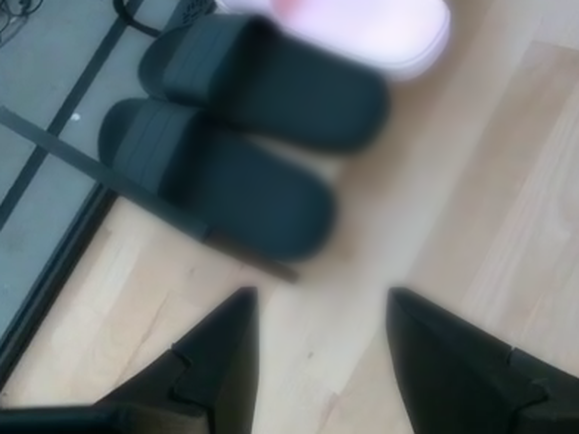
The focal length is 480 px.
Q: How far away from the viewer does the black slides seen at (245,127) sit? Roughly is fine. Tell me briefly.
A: It's roughly 404 millimeters from the lens.
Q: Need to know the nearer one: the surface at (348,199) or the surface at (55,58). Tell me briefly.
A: Going with the surface at (348,199).
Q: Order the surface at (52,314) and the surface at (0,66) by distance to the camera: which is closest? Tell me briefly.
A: The nearer one is the surface at (52,314).
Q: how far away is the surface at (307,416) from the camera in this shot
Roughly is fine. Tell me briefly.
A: 384 millimeters or so.
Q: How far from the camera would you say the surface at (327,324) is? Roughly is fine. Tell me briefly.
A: The depth is 401 millimeters.
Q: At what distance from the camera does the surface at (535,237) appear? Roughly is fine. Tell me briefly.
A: 372 millimeters from the camera.
